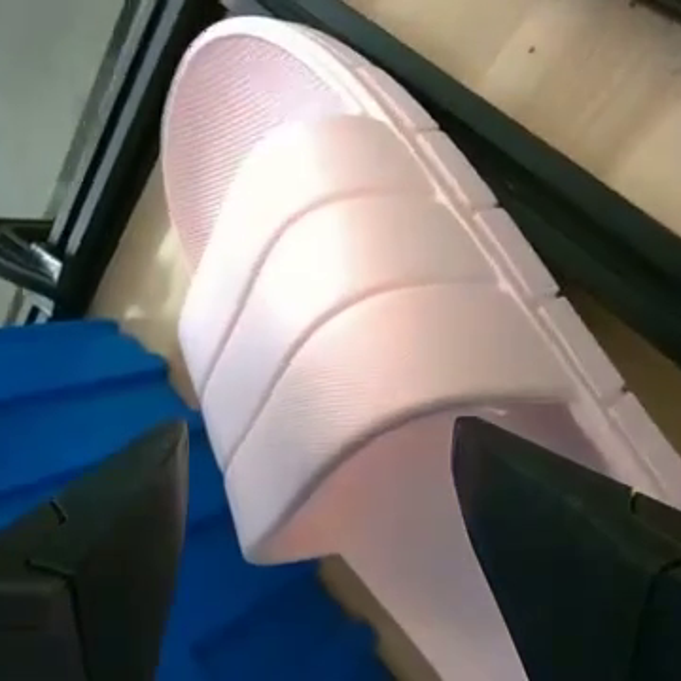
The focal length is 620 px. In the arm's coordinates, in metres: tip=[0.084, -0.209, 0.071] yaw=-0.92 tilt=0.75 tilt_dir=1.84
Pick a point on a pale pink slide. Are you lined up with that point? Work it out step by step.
Pale pink slide: at (335, 360)
Going straight down, the gripper lands at: (352, 435)
Error right in the picture ≈ -0.007 m
Error up in the picture ≈ 0.013 m
Picture right, in the arm's axes = (cos(yaw), sin(yaw)) = (cos(-0.92), sin(-0.92)) = (0.606, -0.796)
Picture up, in the arm's axes = (-sin(yaw), cos(yaw)) = (0.796, 0.606)
Move = error right × picture right + error up × picture up = -0.007 × (0.606, -0.796) + 0.013 × (0.796, 0.606) = (0.006, 0.013) m
Goal = tip + move = (0.084, -0.209) + (0.006, 0.013) = (0.090, -0.196) m
Length of the move = √(0.006² + 0.013²) = 0.014 m
Lined up (within 0.02 m)? 0.014 < 0.02, so yes
